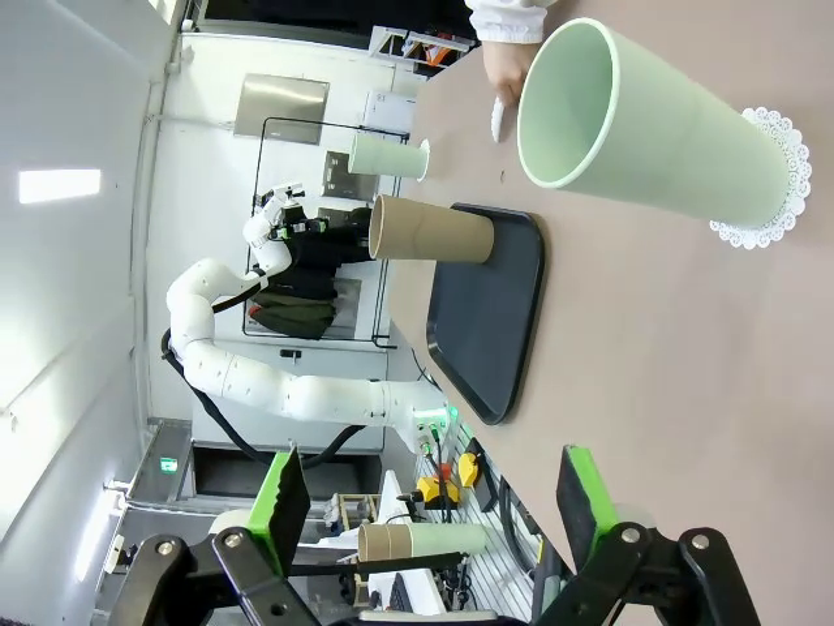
Prompt: distance from camera to the bright rectangular ceiling light near (42, 185)?
Response: 1888 millimeters.

Prompt: To grasp the brown cup near (409, 228), what opening width is needed?
Response: 70 millimeters.

Prompt: what length is the brown cup near (409, 228)
Response: 168 millimeters.

Prompt: Please report the distance between the lens and the white coaster near (777, 127).
Response: 221 millimeters.

